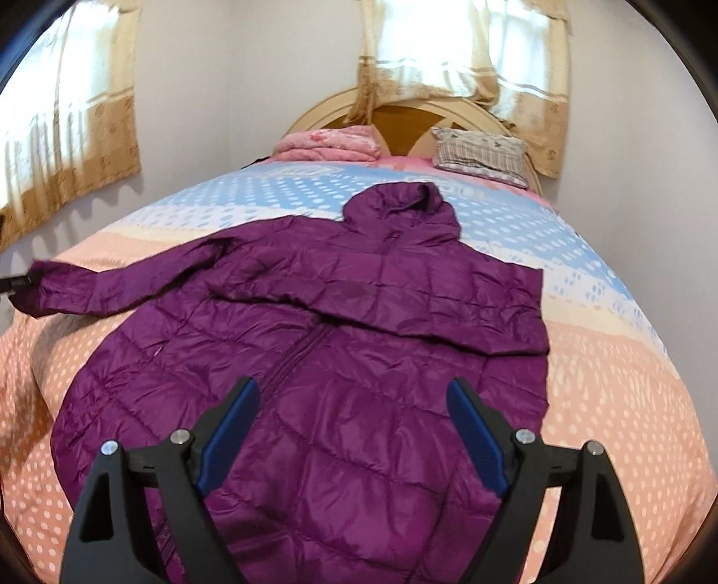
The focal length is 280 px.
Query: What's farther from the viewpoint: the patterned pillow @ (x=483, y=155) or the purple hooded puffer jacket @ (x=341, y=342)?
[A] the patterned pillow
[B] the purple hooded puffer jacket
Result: [A] the patterned pillow
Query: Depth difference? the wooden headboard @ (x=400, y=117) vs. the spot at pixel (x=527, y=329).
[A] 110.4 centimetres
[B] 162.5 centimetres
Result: [A] 110.4 centimetres
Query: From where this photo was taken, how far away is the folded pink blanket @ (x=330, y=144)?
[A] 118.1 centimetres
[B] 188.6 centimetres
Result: [A] 118.1 centimetres
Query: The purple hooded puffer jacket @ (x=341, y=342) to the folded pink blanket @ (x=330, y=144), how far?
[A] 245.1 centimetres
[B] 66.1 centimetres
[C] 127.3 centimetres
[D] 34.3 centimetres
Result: [C] 127.3 centimetres
